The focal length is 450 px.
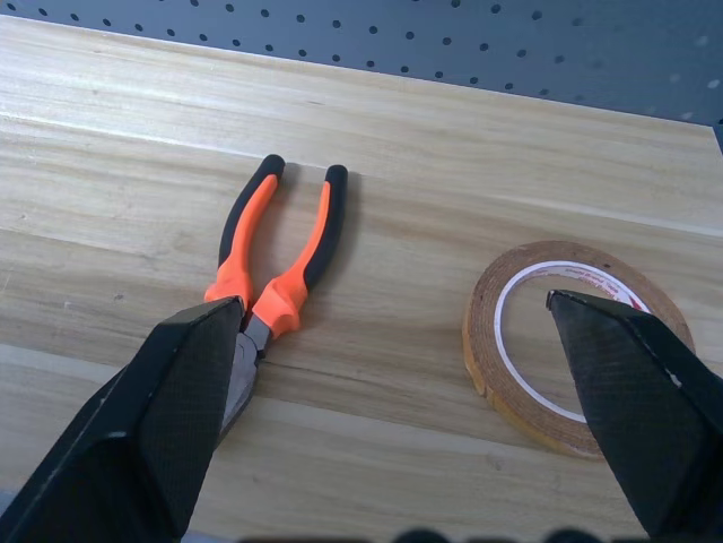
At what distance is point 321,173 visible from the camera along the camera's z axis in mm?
247

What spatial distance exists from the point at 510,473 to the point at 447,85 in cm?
23.8

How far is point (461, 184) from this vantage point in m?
0.244

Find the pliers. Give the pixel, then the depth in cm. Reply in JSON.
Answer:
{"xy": [282, 299], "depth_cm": 18.6}

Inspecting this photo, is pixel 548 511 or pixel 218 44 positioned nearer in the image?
pixel 548 511

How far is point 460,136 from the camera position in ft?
0.878

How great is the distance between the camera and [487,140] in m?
0.266

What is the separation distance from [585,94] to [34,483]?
335 millimetres

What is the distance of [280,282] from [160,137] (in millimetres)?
134

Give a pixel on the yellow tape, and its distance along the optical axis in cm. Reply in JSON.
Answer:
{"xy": [489, 327], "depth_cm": 18.5}

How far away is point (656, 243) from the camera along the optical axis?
228 millimetres

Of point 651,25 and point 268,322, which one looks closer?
point 268,322

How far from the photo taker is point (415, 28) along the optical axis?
27.8 centimetres

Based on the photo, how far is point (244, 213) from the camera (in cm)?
21.5

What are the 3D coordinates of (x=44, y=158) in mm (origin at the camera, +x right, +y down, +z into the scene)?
(-175, -63, 247)

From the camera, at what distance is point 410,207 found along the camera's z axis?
23.4 centimetres

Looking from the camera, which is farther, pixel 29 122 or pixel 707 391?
pixel 29 122

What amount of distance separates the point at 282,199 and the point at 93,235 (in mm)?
96

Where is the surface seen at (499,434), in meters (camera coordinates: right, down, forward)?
(0.057, 0.065, 0.178)
